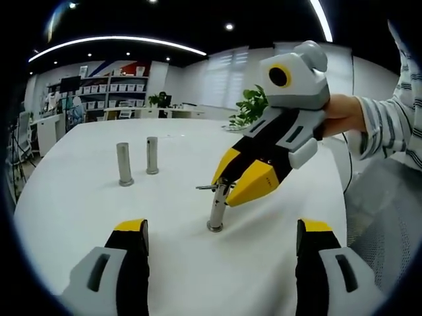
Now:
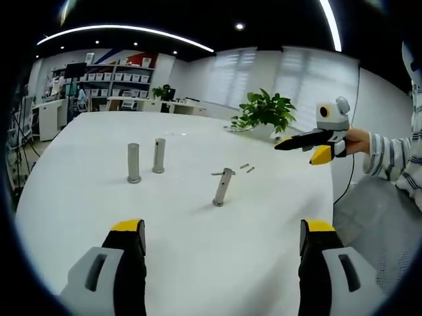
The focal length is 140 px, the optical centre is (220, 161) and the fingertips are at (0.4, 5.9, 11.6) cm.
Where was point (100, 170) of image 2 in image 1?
[92, 175]
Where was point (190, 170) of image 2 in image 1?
[186, 169]
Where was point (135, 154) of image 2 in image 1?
[125, 154]
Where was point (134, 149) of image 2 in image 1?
[123, 149]
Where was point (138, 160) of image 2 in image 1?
[128, 160]
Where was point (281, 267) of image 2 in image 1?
[287, 264]
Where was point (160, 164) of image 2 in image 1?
[154, 165]
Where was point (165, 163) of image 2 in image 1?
[159, 164]
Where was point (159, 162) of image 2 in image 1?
[152, 162]
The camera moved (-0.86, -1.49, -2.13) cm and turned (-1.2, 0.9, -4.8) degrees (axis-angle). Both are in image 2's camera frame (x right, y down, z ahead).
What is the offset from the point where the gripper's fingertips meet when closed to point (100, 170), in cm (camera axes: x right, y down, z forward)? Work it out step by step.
Match in image 1: (92, 175)
Lens distortion: too large to triangulate
Estimated depth ≈ 19.2 cm
Right of the camera ≈ -22.8 cm
Down from the camera ≈ 1.8 cm
Offset = (right, down, depth) - fingertips = (-22.8, 1.8, 19.2) - (0.4, 5.9, 11.6) = (-23.2, -4.1, 7.6) cm
If I closed now, would that point be between the fingertips? no
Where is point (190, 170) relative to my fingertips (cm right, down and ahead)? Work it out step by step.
Match in image 1: (186, 169)
Lens distortion: small
Corrected for the turn = (186, 169) rotated by (1.2, -0.9, 4.8) degrees = (183, 163)
Parallax in x = 183 - 190 = -7 px, too small to triangulate
Estimated depth ≈ 29.9 cm
Right of the camera ≈ -6.6 cm
Down from the camera ≈ 1.9 cm
Offset = (right, down, depth) - fingertips = (-6.6, 1.9, 29.9) - (0.4, 5.9, 11.6) = (-7.0, -4.0, 18.3) cm
If I closed now, would that point be between the fingertips? no
